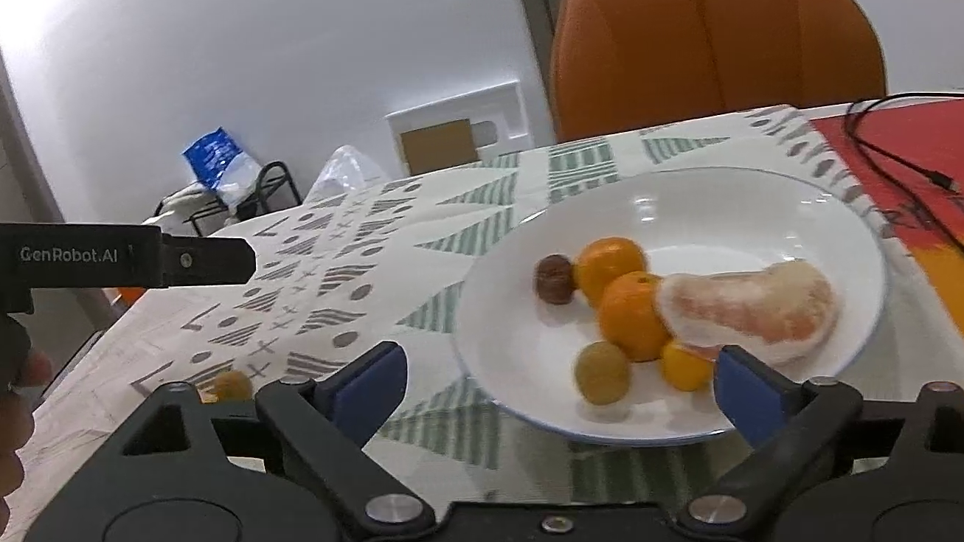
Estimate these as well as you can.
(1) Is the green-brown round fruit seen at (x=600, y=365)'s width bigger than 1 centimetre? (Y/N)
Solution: Y.
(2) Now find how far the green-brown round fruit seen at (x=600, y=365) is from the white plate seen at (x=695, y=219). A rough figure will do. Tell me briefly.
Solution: roughly 13 centimetres
